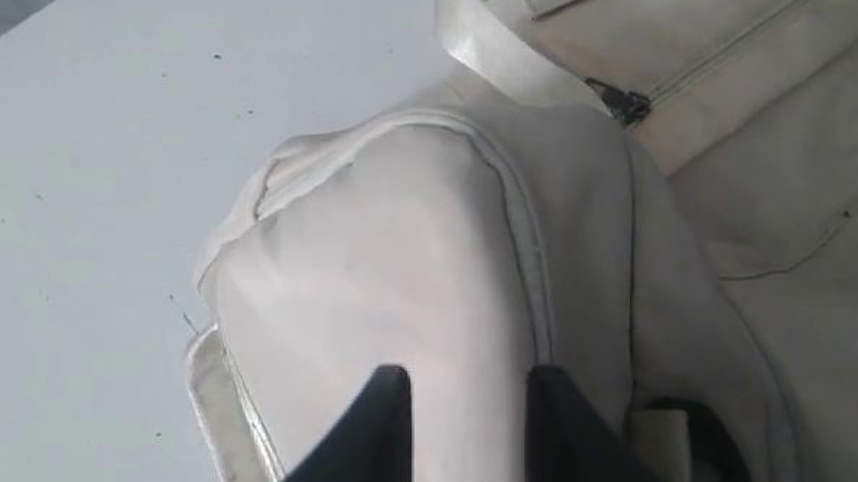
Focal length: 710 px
My fingers reach the zipper slider located at (630, 107) once I move 7.9 centimeters to the right, 0.7 centimeters up and 23.4 centimeters forward.
Measured from the fingertips, the bag located at (473, 237) is 5.1 centimeters away.
